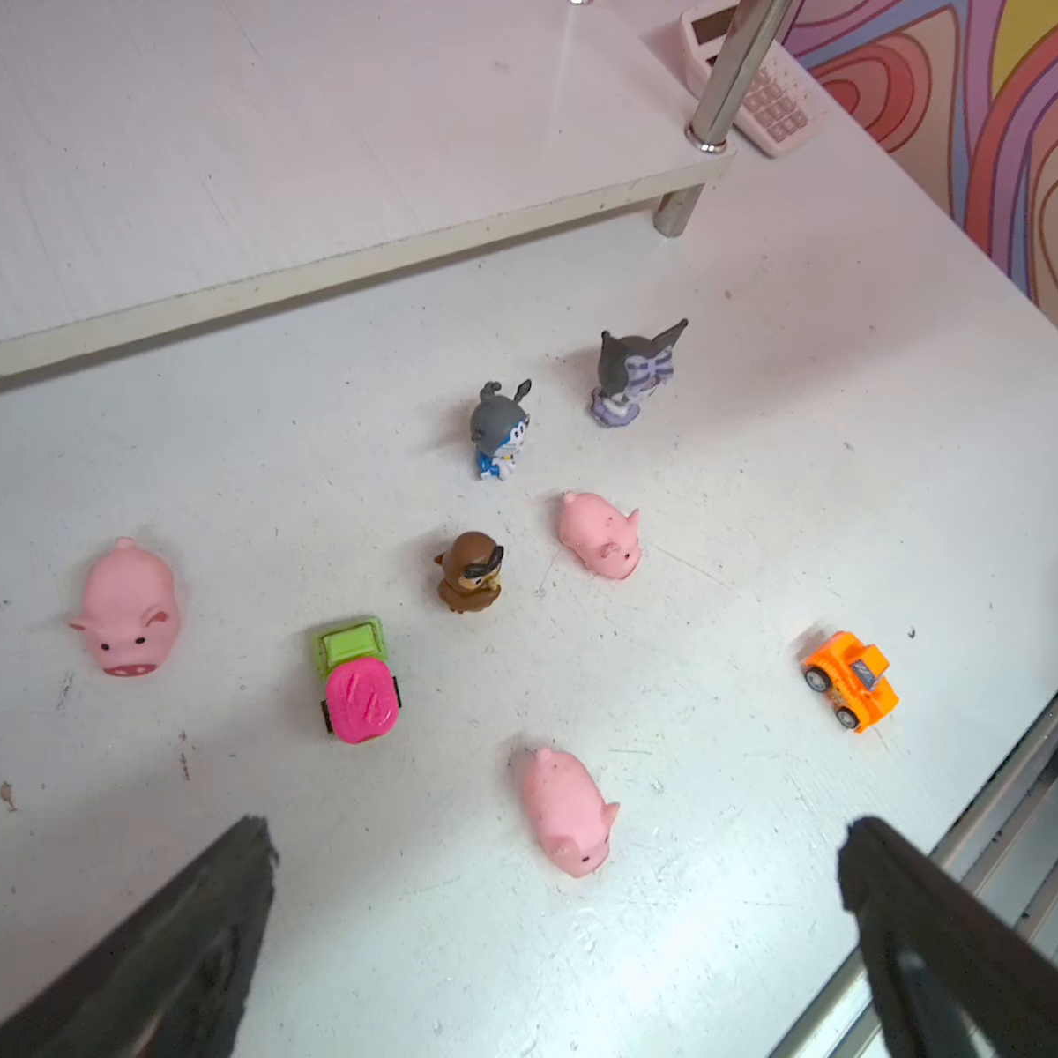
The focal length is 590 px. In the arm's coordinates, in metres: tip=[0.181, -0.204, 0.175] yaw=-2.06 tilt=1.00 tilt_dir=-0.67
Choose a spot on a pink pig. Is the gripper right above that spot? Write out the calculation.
Pink pig: pixel (131, 619)
Where the gripper would land: (438, 862)
Error right in the picture ≈ -0.127 m
Error up in the picture ≈ 0.076 m
Picture right, in the arm's axes = (cos(yaw), sin(yaw)) = (cos(-2.06), sin(-2.06)) = (-0.470, -0.883)
Picture up, in the arm's axes = (-sin(yaw), cos(yaw)) = (0.883, -0.470)
Move = error right × picture right + error up × picture up = -0.127 × (-0.470, -0.883) + 0.076 × (0.883, -0.470) = (0.127, 0.076) m
New position = tip + move = (0.181, -0.204) + (0.127, 0.076) = (0.308, -0.128) m
Length of the move = √(0.127² + 0.076²) = 0.148 m
Lined up (within 0.02 m)? 0.148 ≥ 0.02, so no
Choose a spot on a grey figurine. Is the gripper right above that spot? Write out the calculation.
Grey figurine: pixel (495, 420)
Where the gripper would land: (438, 862)
Error right in the picture ≈ 0.006 m
Error up in the picture ≈ 0.178 m
Picture right, in the arm's axes = (cos(yaw), sin(yaw)) = (cos(-2.06), sin(-2.06)) = (-0.470, -0.883)
Picture up, in the arm's axes = (-sin(yaw), cos(yaw)) = (0.883, -0.470)
Move = error right × picture right + error up × picture up = 0.006 × (-0.470, -0.883) + 0.178 × (0.883, -0.470) = (0.154, -0.089) m
New position = tip + move = (0.181, -0.204) + (0.154, -0.089) = (0.335, -0.293) m
Length of the move = √(0.154² + (-0.089)²) = 0.178 m
Lined up (within 0.02 m)? 0.178 ≥ 0.02, so no
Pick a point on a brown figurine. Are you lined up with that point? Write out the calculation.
Brown figurine: pixel (473, 560)
Where the gripper would land: (438, 862)
Error right in the picture ≈ -0.001 m
Error up in the picture ≈ 0.106 m
Picture right, in the arm's axes = (cos(yaw), sin(yaw)) = (cos(-2.06), sin(-2.06)) = (-0.470, -0.883)
Picture up, in the arm's axes = (-sin(yaw), cos(yaw)) = (0.883, -0.470)
Move = error right × picture right + error up × picture up = -0.001 × (-0.470, -0.883) + 0.106 × (0.883, -0.470) = (0.094, -0.049) m
New position = tip + move = (0.181, -0.204) + (0.094, -0.049) = (0.275, -0.253) m
Length of the move = √(0.094² + (-0.049)²) = 0.106 m
Lined up (within 0.02 m)? 0.106 ≥ 0.02, so no
